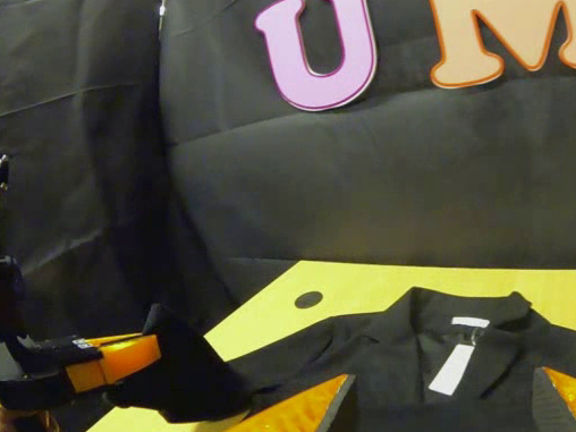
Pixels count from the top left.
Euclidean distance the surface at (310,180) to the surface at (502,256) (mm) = 426
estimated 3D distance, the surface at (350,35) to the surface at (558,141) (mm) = 423
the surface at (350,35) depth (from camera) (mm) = 618
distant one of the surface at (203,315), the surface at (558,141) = surface at (203,315)
